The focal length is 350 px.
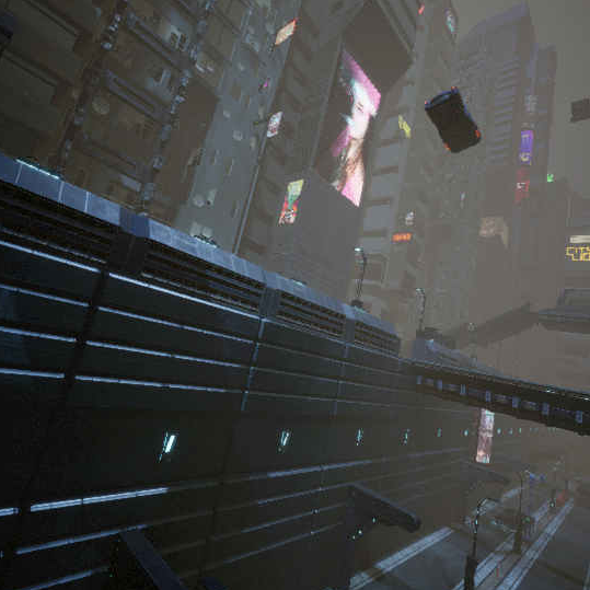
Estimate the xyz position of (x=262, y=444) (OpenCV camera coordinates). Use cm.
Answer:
(-133, 602, 1447)

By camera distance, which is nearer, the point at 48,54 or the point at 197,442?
the point at 197,442

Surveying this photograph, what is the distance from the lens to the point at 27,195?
8654 millimetres

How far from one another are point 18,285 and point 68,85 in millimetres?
14106

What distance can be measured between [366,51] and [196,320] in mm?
37615

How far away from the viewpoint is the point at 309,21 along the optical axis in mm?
35208

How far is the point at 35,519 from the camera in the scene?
8844 millimetres

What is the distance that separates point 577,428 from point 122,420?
20.3 m

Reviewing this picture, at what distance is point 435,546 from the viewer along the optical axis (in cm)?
2543

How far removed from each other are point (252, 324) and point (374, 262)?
48193 millimetres

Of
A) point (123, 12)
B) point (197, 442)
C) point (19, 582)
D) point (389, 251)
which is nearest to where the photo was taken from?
point (19, 582)

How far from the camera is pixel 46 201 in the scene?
8903 mm

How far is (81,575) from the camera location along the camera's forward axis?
9.73 meters

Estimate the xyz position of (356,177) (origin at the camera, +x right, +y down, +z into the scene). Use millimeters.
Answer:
(7064, -13593, 39803)

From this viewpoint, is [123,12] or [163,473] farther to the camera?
[123,12]

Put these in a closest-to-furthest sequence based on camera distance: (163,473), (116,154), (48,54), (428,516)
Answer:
(163,473), (48,54), (116,154), (428,516)

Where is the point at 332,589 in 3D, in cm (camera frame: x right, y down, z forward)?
(184, 1456, 1812)

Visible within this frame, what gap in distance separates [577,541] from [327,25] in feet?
182

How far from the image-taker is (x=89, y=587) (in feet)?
32.4

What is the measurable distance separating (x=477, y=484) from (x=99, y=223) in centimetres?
3462

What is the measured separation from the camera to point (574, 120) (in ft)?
150

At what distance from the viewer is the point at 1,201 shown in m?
8.41

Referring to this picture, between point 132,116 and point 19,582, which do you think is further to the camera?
point 132,116
